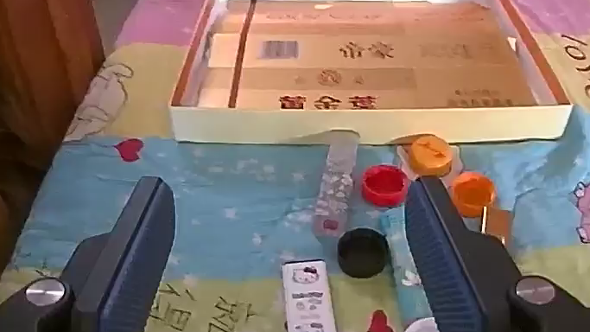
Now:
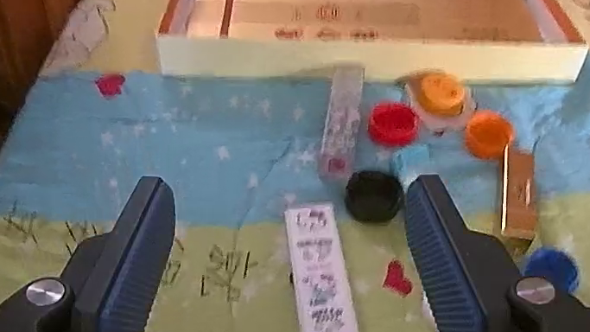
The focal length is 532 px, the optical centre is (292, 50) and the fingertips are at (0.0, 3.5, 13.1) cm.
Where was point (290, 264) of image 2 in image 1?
[285, 314]
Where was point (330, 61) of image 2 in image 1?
[328, 129]
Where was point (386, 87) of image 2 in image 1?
[379, 150]
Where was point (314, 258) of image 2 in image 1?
[306, 309]
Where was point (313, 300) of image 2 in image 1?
out of view
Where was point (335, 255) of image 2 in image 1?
[325, 306]
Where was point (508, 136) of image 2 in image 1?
[490, 194]
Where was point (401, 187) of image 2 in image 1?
[387, 241]
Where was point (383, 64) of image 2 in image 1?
[377, 130]
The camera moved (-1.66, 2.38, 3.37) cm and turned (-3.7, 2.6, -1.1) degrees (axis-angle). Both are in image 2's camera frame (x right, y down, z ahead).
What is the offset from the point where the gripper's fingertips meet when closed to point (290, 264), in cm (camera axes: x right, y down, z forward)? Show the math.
Match in image 1: (285, 314)
Lens distortion: large, but it has little effect on this depth
Corrected for the turn = (285, 314) rotated by (3.7, -2.6, 1.1) degrees = (257, 272)
Parallax in x = 257 − 290 = -33 px
Pixels from centre = 257 − 292 = -35 px
Depth = (focal length × move right − pixels from centre × move ahead) ÷ parallax = (532 × (-1.66) − (-35) × 3.37) ÷ (-33) = (-883.12 − (-117.95)) ÷ (-33) = -765.17 ÷ (-33) = 23.2 cm
Right of the camera ≈ -0.1 cm
Down from the camera ≈ 9.9 cm
From the fingertips = (right, down, depth) − fingertips = (-0.1, 9.9, 23.2) − (0.0, 3.5, 13.1) = (-0.1, 6.4, 10.1) cm
Between the fingers? no
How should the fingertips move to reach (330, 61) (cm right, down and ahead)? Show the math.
Match in image 1: (328, 129)
Lens distortion: small
Corrected for the turn = (328, 129) rotated by (3.7, -2.6, 1.1) degrees = (302, 94)
Parallax in y = 94 − 61 = 33 px
Pixels from centre = 94 − 50 = 44 px
Depth = (focal length × move down − pixels from centre × move ahead) ÷ parallax = (532 × 2.38 − 44 × 3.37) ÷ 33 = (1266.16 − 148.28) ÷ 33 = 1117.88 ÷ 33 = 33.9 cm
Right of the camera = (x − centre x) × depth ÷ focal length = (330 − 292) × 33.9 ÷ 532 = 2.4 cm
Down from the camera = (y − centre y) × depth ÷ focal length = (61 − 50) × 33.9 ÷ 532 = 0.7 cm
From the fingertips = (right, down, depth) − fingertips = (2.4, 0.7, 33.9) − (0.0, 3.5, 13.1) = (2.4, -2.8, 20.8) cm
Between the fingers? no
